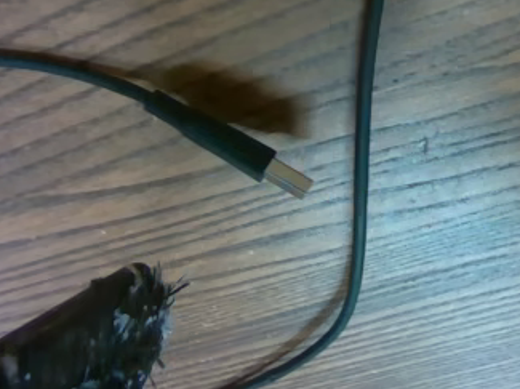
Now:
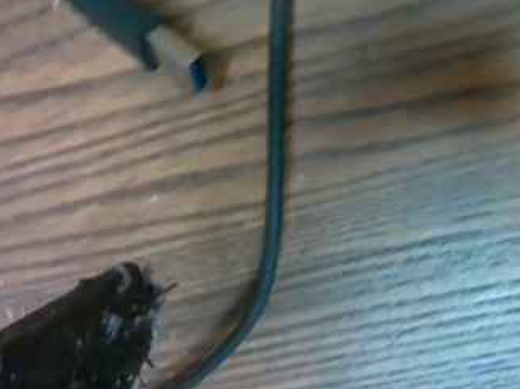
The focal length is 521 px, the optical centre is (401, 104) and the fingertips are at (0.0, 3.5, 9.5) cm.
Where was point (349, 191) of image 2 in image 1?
[410, 236]
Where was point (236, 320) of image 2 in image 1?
[324, 323]
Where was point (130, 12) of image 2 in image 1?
[237, 140]
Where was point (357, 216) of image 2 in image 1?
[415, 252]
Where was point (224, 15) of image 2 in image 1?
[308, 122]
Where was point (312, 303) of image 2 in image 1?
[378, 308]
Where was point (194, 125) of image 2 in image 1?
[283, 201]
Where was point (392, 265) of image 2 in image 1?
[440, 280]
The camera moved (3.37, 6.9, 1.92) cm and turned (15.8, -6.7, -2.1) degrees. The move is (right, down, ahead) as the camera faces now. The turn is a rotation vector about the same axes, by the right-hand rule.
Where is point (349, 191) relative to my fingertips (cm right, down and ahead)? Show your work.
Match in image 1: (410, 236)
Lens distortion: small
With the camera's turn undone = (410, 236) rotated by (-15.8, 6.7, 2.1) degrees = (468, 409)
Parallax in y = 409 − 191 = 218 px
Pixels from centre = 409 − 104 = 305 px
Depth = (focal length × move down − pixels from centre × move ahead) ÷ parallax = (521 × 6.9 − 305 × 1.92) ÷ 218 = (3594.9 − 585.6) ÷ 218 = 3009.3 ÷ 218 = 13.8 cm
Right of the camera = (x − centre x) × depth ÷ focal length = (349 − 401) × 13.8 ÷ 521 = -1.4 cm
Down from the camera = (y − centre y) × depth ÷ focal length = (191 − 104) × 13.8 ÷ 521 = 2.3 cm
From the fingertips = (right, down, depth) − fingertips = (-1.4, 2.3, 13.8) − (0.0, 3.5, 9.5) = (-1.4, -1.2, 4.3) cm
Is that point where the fingertips would close? no
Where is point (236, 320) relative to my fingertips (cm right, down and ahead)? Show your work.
Match in image 1: (324, 323)
Lens distortion: small
With the camera's turn undone = (324, 323) rotated by (-15.8, 6.7, 2.1) degrees = (366, 513)
Parallax in y = 513 − 320 = 193 px
Pixels from centre = 513 − 104 = 409 px
Depth = (focal length × move down − pixels from centre × move ahead) ÷ parallax = (521 × 6.9 − 409 × 1.92) ÷ 193 = (3594.9 − 785.28) ÷ 193 = 2809.62 ÷ 193 = 14.6 cm
Right of the camera = (x − centre x) × depth ÷ focal length = (236 − 401) × 14.6 ÷ 521 = -4.6 cm
Down from the camera = (y − centre y) × depth ÷ focal length = (320 − 104) × 14.6 ÷ 521 = 6.1 cm
From the fingertips = (right, down, depth) − fingertips = (-4.6, 6.1, 14.6) − (0.0, 3.5, 9.5) = (-4.6, 2.6, 5.1) cm
Is that point where the fingertips would close? no
